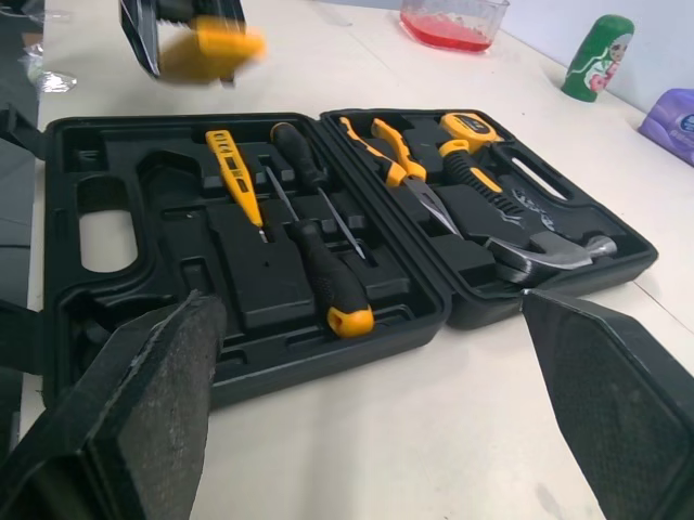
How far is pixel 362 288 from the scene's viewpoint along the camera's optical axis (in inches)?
9.33

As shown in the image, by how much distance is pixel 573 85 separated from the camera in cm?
64.4

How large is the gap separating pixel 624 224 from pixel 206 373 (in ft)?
1.151

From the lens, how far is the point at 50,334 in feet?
0.570

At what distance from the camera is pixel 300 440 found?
0.624 ft

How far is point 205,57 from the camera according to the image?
0.226 meters

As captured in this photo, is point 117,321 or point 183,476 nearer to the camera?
point 183,476

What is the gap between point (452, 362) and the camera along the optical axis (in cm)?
23.7

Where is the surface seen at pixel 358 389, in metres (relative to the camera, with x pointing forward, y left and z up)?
(0.214, -0.006, -0.064)

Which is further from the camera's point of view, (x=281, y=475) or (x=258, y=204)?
(x=258, y=204)

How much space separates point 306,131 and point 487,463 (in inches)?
10.68

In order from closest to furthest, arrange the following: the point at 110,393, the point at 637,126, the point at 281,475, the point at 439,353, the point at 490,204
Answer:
the point at 110,393, the point at 281,475, the point at 439,353, the point at 490,204, the point at 637,126

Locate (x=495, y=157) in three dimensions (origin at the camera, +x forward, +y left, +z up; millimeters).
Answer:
(379, -132, 92)

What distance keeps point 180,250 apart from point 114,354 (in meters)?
0.192

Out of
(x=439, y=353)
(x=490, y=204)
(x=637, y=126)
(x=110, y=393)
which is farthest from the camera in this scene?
(x=637, y=126)

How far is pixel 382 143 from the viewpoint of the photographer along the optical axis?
36.5 cm

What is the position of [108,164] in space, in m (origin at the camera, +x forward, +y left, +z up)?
(0.272, 0.152, 0.062)

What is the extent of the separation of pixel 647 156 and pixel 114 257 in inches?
23.84

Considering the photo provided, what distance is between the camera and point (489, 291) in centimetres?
26.5

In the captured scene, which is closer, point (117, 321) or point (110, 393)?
point (110, 393)

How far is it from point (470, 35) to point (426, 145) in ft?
1.511

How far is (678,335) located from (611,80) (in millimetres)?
573

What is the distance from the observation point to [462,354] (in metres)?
0.242
